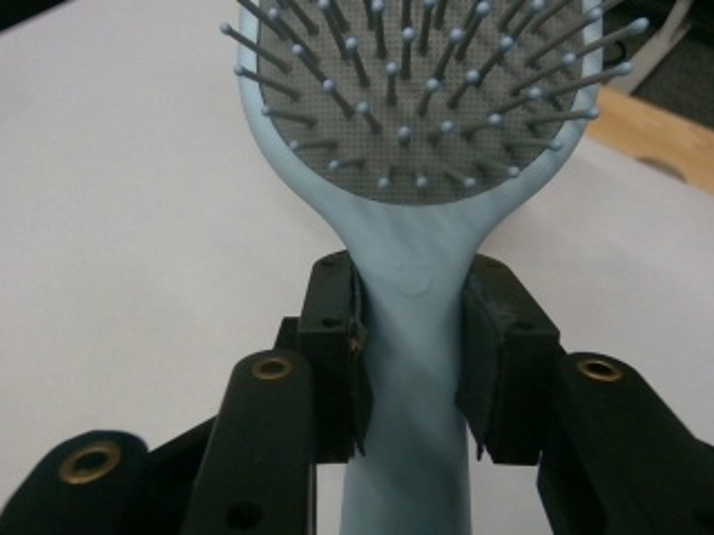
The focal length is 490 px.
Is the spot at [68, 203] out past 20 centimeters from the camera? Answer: Yes
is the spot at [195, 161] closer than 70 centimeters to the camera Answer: Yes
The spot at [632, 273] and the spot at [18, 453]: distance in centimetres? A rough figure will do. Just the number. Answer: 37
